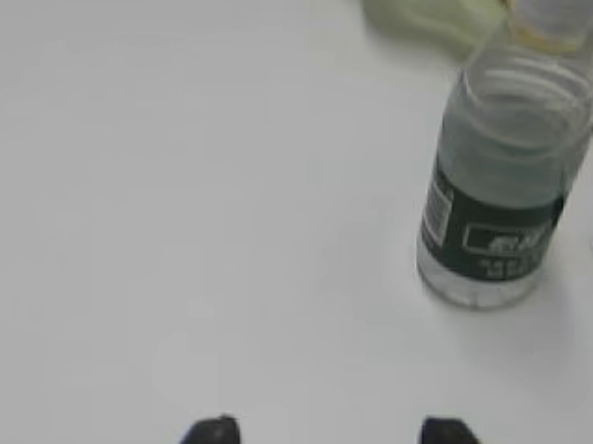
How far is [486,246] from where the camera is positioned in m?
0.367

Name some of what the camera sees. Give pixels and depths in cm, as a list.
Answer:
- bottle (510, 145): 33.1 cm

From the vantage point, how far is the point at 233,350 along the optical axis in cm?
39.3

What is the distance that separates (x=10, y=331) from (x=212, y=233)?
0.334 ft

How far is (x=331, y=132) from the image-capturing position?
484 millimetres

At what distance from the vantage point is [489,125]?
33.0 cm

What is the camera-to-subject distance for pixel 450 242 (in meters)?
0.377

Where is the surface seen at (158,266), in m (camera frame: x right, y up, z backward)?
(-0.064, -0.021, -0.424)

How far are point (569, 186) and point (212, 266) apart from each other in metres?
0.164

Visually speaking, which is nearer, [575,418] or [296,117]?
[575,418]

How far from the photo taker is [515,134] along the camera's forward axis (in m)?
0.328

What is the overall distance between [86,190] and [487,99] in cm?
21.7

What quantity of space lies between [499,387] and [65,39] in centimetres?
31.8

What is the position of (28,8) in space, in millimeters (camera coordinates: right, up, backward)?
(-160, 128, -553)

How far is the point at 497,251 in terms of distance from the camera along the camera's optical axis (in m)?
0.369

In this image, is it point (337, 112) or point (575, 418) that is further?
point (337, 112)

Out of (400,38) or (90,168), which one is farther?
(400,38)

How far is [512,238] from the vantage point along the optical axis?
0.363m
